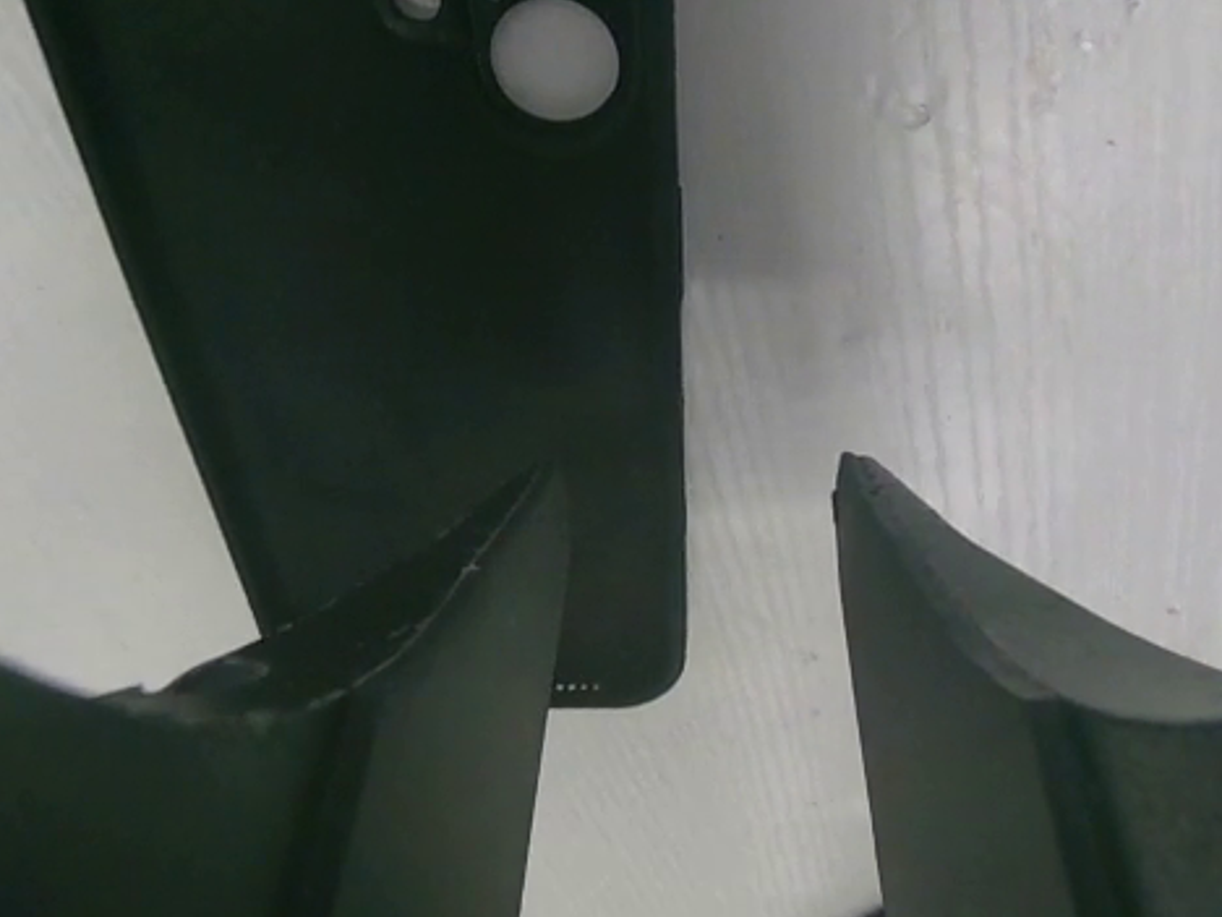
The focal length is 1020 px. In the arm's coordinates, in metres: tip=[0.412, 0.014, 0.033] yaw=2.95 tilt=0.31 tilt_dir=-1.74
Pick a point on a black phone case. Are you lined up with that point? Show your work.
Black phone case: at (406, 288)
Going straight down, the gripper lands at: (700, 401)
Error right in the image ≈ -0.042 m
Error up in the image ≈ 0.024 m
Image right, in the arm's axes = (cos(yaw), sin(yaw)) = (cos(2.95), sin(2.95)) = (-0.982, 0.190)
Image up, in the arm's axes = (-sin(yaw), cos(yaw)) = (-0.190, -0.982)
Move = error right × image right + error up × image up = -0.042 × (-0.982, 0.190) + 0.024 × (-0.190, -0.982) = (0.037, -0.032) m
Goal = tip + move = (0.412, 0.014) + (0.037, -0.032) = (0.449, -0.018) m
Length of the move = √(0.037² + (-0.032)²) = 0.049 m
Lined up (within 0.02 m)? 0.049 ≥ 0.02, so no
